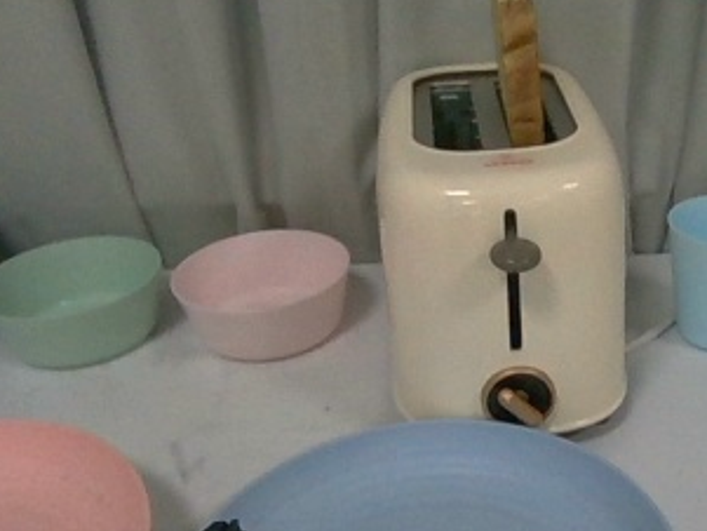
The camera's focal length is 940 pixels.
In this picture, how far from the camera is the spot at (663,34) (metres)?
0.611 m.
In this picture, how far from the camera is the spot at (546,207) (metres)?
0.445 m.
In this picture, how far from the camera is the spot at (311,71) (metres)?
0.640 m.
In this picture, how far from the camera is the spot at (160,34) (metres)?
0.648 m.
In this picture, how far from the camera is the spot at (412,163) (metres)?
0.471 m.
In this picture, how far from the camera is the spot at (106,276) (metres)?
0.707 m.
